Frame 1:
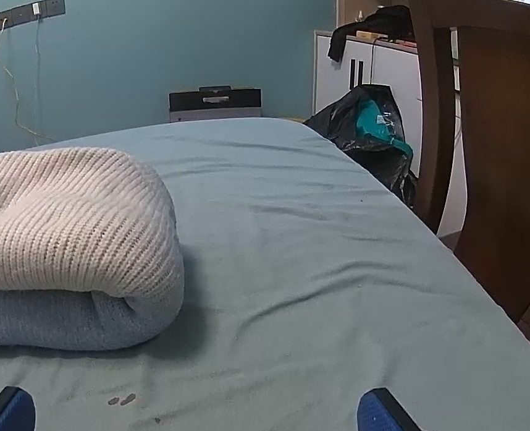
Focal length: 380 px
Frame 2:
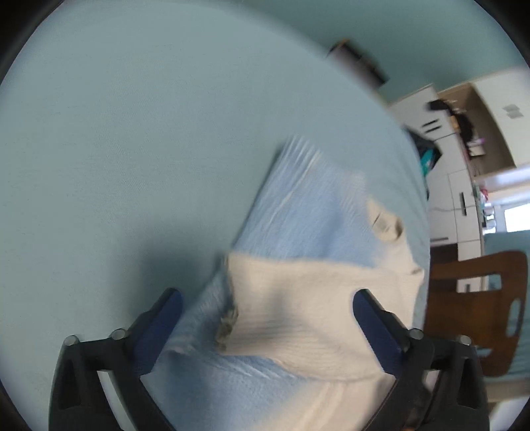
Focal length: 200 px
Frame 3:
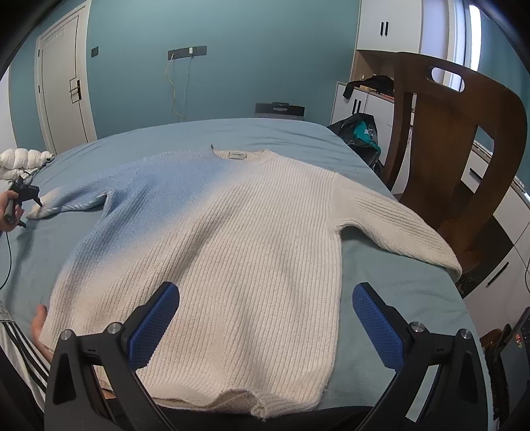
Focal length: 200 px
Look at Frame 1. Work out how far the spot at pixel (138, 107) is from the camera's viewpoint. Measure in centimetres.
The range from the camera to the spot at pixel (138, 107) is 190.6 cm.
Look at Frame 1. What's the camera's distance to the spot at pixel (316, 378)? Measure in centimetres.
The spot at pixel (316, 378) appears at a camera distance of 33.6 cm.
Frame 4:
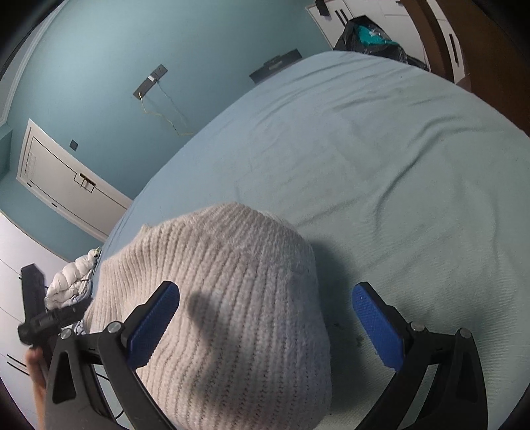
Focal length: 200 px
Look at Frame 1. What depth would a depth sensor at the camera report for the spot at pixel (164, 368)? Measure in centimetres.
The spot at pixel (164, 368) has a depth from the camera of 33.3 cm.
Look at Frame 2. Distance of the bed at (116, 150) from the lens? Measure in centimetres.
The bed at (116, 150) has a depth from the camera of 16.8 cm.
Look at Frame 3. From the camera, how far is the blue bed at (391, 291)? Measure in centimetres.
Relative to the camera, the blue bed at (391, 291) sits at a depth of 28.4 cm.
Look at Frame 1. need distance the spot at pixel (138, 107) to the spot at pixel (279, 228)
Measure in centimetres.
The spot at pixel (138, 107) and the spot at pixel (279, 228) sit about 161.9 cm from each other.
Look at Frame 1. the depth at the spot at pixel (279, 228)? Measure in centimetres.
Measured from the camera, the spot at pixel (279, 228) is 56.8 cm away.
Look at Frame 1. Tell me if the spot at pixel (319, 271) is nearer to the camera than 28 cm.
no
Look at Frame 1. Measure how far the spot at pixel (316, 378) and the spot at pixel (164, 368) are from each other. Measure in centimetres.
The distance from the spot at pixel (316, 378) to the spot at pixel (164, 368) is 14.8 cm.
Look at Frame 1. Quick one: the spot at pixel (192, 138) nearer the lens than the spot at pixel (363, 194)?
no
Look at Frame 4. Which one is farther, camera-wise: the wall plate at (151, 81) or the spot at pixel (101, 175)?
Between the wall plate at (151, 81) and the spot at pixel (101, 175), the object deeper in the scene is the spot at pixel (101, 175).
